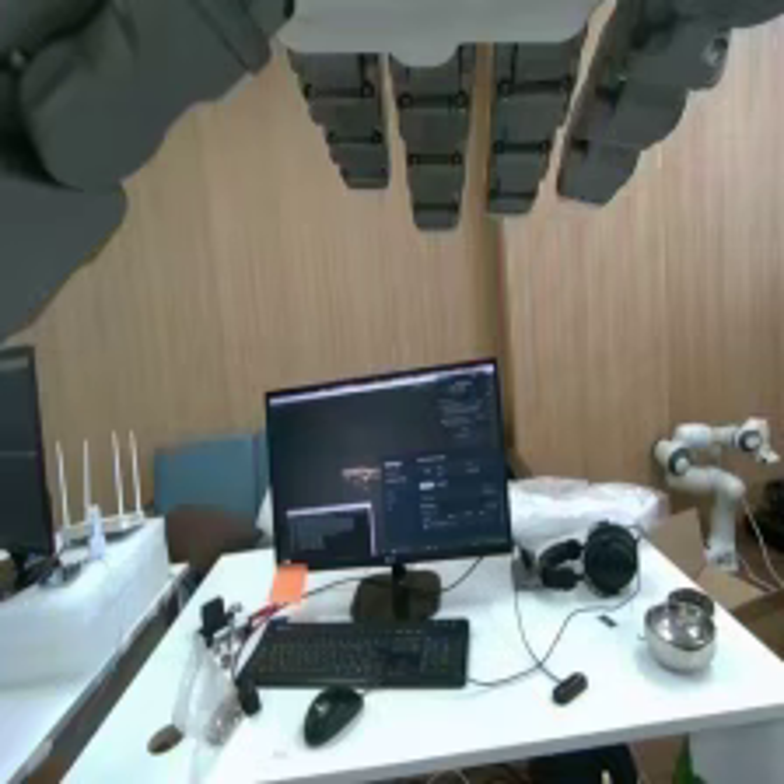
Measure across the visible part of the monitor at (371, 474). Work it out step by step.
Actual size ≈ 52.0 cm
Edges: (274, 483), (500, 463)
Apparent size = √((500 - 274)² + (483 - 463)²) = 227 px
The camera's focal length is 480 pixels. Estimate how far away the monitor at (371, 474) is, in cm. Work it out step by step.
Depth = focal length × actual size / apparent size = 480 × 52.0 / 227 = 110.0 cm
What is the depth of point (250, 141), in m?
2.62
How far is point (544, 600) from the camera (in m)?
1.04
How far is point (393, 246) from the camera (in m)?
2.67
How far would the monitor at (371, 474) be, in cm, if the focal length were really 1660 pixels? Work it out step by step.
Depth = focal length × actual size / apparent size = 1660 × 52.0 / 227 = 380.3 cm
